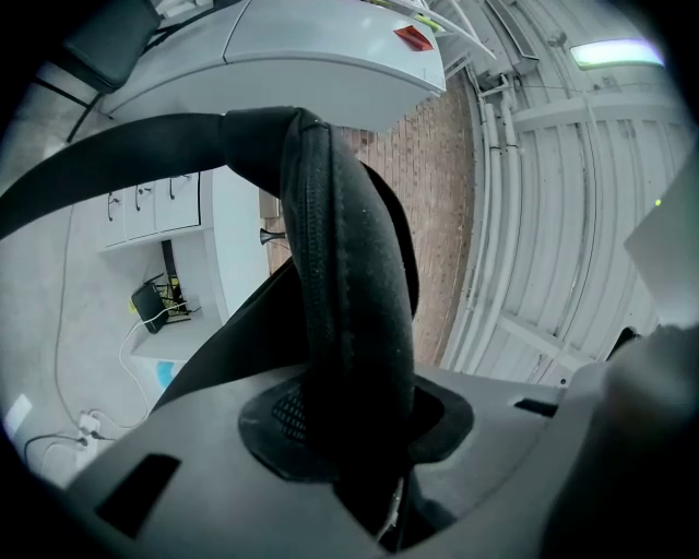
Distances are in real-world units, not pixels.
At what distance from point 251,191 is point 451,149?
159.1cm

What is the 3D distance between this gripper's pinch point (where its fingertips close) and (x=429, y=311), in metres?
1.641

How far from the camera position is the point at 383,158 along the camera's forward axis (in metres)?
1.001

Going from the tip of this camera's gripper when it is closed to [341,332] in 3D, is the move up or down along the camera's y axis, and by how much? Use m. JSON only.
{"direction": "up", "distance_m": 0.028}

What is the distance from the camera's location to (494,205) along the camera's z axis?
3.574 feet

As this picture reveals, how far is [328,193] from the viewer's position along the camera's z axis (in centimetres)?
7.1

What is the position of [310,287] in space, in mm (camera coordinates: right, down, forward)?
(-17, 5, 71)

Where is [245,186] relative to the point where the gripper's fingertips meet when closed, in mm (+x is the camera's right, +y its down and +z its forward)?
(-458, -439, 475)

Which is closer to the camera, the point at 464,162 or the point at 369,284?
the point at 369,284

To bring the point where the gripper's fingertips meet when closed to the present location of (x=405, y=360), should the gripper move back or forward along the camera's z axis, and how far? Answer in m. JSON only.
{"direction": "back", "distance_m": 0.040}

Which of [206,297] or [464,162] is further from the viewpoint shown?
[464,162]

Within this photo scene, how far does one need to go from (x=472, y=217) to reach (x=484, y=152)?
0.760 meters

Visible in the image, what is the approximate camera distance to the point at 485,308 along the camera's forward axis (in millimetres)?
1334

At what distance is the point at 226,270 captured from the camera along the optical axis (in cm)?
45.6

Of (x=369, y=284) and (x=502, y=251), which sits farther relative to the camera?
(x=502, y=251)

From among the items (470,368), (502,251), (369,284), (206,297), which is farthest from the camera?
(470,368)

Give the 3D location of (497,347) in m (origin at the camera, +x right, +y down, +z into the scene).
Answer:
(1.620, 0.792, 1.380)

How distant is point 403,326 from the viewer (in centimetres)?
7.2

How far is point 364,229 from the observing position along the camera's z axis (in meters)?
0.072

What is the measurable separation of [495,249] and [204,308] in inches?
89.61

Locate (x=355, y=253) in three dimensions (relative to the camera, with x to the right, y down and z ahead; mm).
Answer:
(2, -10, 71)

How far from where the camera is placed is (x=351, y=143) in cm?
91.8

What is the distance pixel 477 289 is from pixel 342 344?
1805 millimetres

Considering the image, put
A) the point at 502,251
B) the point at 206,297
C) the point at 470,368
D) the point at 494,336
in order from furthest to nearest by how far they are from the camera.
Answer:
the point at 470,368
the point at 494,336
the point at 502,251
the point at 206,297

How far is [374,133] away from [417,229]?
0.781 m

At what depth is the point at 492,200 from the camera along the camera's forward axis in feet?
3.611

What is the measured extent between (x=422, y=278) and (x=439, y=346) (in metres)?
1.018
